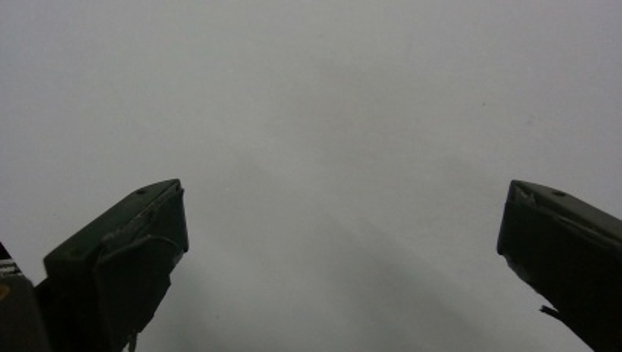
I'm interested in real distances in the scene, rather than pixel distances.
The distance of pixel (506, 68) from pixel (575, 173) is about 2.6 inches.
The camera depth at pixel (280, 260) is 5.7 inches.
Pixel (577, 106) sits 6.5 inches from the camera.
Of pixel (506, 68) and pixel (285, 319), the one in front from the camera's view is pixel (285, 319).
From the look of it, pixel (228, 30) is 7.9 inches from the camera.
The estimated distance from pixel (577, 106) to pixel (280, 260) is 6.8 inches.
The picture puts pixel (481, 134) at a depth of 6.4 inches.
